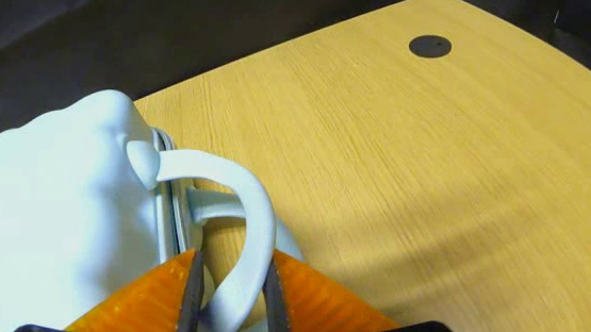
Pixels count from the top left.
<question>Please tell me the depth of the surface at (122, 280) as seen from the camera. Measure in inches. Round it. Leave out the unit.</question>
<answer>5</answer>
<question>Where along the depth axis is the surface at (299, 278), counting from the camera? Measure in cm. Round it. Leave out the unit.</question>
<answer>12</answer>
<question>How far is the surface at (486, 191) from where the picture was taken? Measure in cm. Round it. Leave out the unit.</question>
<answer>24</answer>
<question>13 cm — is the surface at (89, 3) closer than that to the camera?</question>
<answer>no</answer>
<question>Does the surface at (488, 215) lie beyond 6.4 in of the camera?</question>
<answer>yes</answer>
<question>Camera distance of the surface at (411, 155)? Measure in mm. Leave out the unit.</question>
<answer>283</answer>
